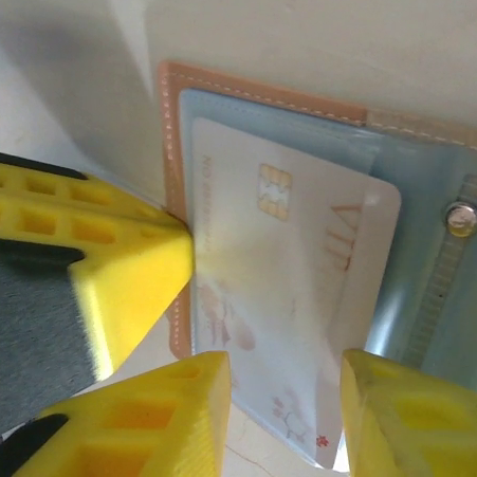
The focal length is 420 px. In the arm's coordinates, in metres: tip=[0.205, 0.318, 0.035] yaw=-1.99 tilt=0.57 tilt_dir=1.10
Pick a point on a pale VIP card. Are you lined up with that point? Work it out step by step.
Pale VIP card: at (293, 227)
Going straight down, the gripper lands at: (315, 338)
Offset right in the picture ≈ -0.007 m
Offset up in the picture ≈ 0.029 m
Picture right, in the arm's axes = (cos(yaw), sin(yaw)) = (cos(-1.99), sin(-1.99)) = (-0.407, -0.913)
Picture up, in the arm's axes = (-sin(yaw), cos(yaw)) = (0.913, -0.407)
Move = offset right * picture right + offset up * picture up = -0.007 * (-0.407, -0.913) + 0.029 * (0.913, -0.407) = (0.029, -0.005) m
Target = tip + move = (0.205, 0.318) + (0.029, -0.005) = (0.234, 0.313) m
Length of the move = sqrt(0.029^2 + (-0.005)^2) = 0.029 m
Lined up (within 0.02 m)? 0.029 >= 0.02, so no
